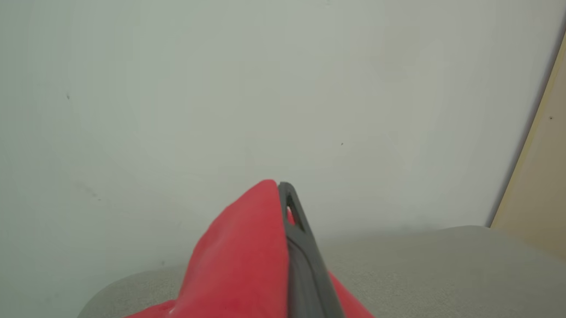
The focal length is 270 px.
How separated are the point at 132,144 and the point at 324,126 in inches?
15.20

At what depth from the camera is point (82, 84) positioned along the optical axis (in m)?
0.416

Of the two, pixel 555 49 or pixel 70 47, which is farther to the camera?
pixel 555 49

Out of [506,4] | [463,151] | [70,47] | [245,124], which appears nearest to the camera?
[70,47]

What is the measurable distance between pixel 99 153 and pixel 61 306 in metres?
0.327

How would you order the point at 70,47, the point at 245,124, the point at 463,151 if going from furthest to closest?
the point at 463,151 → the point at 245,124 → the point at 70,47

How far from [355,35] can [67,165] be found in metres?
0.593

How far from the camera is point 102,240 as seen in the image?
0.488 m

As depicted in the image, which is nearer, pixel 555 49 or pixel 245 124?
pixel 245 124

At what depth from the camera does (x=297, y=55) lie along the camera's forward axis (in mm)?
535

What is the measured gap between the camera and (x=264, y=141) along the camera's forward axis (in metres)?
0.561

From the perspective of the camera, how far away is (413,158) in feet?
2.420

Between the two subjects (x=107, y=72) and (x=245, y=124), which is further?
(x=245, y=124)

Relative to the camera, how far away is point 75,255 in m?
0.473

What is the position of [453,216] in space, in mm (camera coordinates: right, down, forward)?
(584, 198, 898)

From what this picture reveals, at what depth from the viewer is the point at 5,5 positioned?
354mm

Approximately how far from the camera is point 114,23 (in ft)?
1.353

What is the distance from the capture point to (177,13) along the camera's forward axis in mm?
442

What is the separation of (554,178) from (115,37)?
1126mm

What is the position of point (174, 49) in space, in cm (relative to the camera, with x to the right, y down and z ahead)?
(-18.3, -18.4, 45.5)

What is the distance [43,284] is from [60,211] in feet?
0.512

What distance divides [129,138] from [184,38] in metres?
0.198

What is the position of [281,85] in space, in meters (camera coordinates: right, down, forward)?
(-0.004, -0.146, 0.541)
